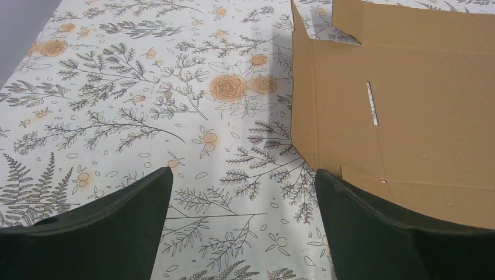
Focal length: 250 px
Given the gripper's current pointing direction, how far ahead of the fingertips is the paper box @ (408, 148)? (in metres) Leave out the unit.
0.07
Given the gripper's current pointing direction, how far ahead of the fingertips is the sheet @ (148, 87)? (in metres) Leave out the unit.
0.14
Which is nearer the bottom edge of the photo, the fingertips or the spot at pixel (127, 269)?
the spot at pixel (127, 269)
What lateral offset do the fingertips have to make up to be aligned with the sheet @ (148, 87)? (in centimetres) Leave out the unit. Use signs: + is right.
-11
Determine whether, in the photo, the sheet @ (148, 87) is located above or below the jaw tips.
above
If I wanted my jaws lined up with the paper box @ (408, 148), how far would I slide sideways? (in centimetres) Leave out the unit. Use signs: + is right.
16
